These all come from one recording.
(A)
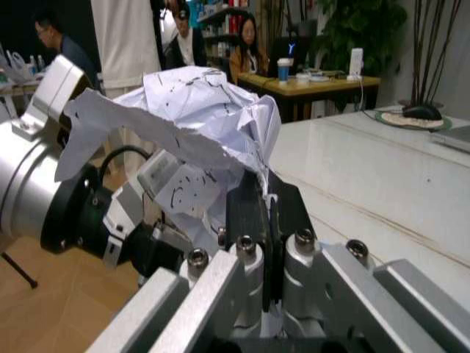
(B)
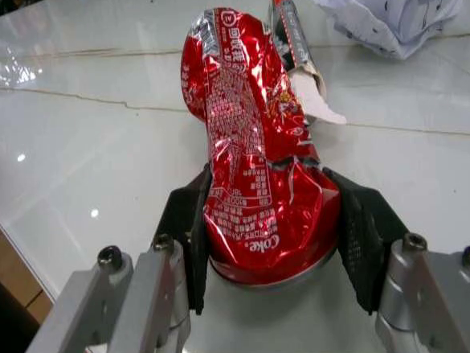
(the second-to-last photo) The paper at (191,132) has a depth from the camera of 13 centimeters.
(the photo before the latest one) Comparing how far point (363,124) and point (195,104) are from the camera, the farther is point (363,124).
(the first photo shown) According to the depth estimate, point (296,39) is 185 centimeters from the camera.
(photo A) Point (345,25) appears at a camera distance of 230 centimeters.
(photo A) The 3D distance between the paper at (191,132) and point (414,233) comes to 36 centimeters.
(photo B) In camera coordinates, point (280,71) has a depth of 15 centimeters.
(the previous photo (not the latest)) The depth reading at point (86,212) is 23 centimeters.
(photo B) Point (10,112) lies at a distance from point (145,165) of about 21 centimeters.
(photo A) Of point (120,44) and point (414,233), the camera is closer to point (414,233).
